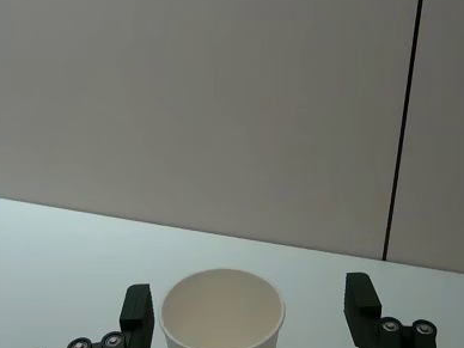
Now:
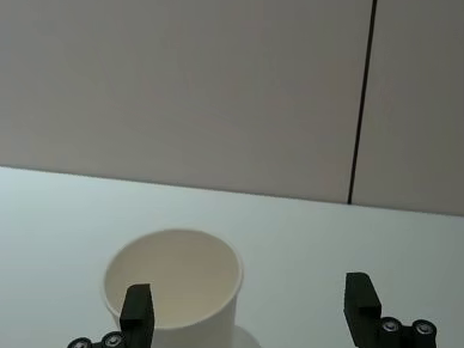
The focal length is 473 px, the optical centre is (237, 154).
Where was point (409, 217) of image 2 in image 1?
[444, 276]
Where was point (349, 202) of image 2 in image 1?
[384, 259]
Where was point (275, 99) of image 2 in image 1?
[317, 158]
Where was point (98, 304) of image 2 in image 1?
hidden
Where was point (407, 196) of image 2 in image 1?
[441, 255]
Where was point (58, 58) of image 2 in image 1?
[122, 112]
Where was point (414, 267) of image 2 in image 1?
[447, 324]
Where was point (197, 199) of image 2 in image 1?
[240, 247]
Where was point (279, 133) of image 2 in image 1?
[319, 189]
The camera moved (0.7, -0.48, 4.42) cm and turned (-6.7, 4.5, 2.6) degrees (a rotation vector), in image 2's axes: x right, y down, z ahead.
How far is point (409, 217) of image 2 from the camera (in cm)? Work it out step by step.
Match in image 1: (444, 276)
Lens distortion: small
Corrected for the turn = (444, 276) rotated by (6.7, -4.5, -2.6) degrees = (401, 208)
Disparity in y = 208 - 217 = -9 px, too small to triangulate
Depth by eye: about 52.6 cm
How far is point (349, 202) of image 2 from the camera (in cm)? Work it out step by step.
Match in image 1: (384, 259)
Lens distortion: small
Corrected for the turn = (384, 259) rotated by (6.7, -4.5, -2.6) degrees = (345, 195)
Disparity in y = 195 - 202 = -7 px, too small to triangulate
Depth by eye: about 54.4 cm
